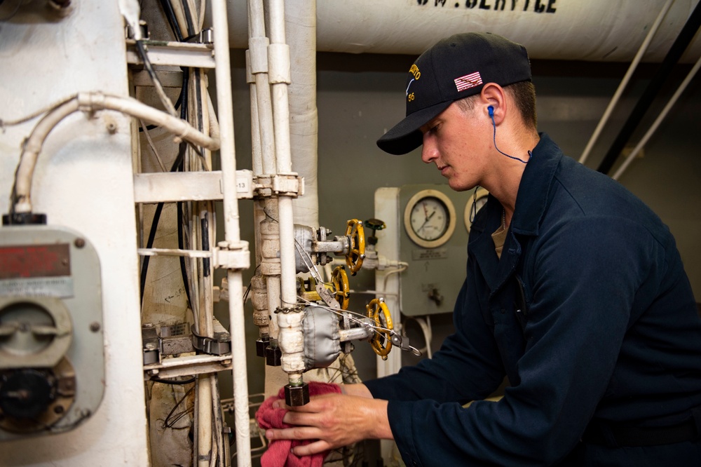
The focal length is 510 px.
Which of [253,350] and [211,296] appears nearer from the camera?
[211,296]

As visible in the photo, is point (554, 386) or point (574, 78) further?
point (574, 78)

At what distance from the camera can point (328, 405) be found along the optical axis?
3.34ft

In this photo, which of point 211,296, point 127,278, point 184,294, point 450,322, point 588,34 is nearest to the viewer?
point 127,278

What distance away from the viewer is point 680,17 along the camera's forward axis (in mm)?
1742

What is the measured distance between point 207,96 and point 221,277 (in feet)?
2.91

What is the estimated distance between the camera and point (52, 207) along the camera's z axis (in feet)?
2.67

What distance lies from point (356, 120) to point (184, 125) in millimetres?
1161

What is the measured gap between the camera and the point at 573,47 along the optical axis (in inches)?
69.1

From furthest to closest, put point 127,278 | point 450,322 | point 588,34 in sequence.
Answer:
1. point 450,322
2. point 588,34
3. point 127,278

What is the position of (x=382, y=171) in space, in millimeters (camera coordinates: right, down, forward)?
(122, -237, 1950)

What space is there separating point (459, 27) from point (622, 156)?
42.8 inches

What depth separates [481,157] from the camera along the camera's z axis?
3.61ft

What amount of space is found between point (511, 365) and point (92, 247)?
0.91 m

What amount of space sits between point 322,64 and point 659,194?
1.61m

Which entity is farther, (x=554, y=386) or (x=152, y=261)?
(x=152, y=261)

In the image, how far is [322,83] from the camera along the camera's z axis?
185 cm

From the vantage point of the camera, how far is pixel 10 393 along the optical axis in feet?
2.31

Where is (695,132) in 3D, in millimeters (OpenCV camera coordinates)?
(1540, -452, 2275)

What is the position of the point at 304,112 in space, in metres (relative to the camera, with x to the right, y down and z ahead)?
(-0.12, -0.33, 1.37)

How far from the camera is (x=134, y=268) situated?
85 cm

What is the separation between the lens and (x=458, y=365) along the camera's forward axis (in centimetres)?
134

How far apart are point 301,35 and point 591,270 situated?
0.90m
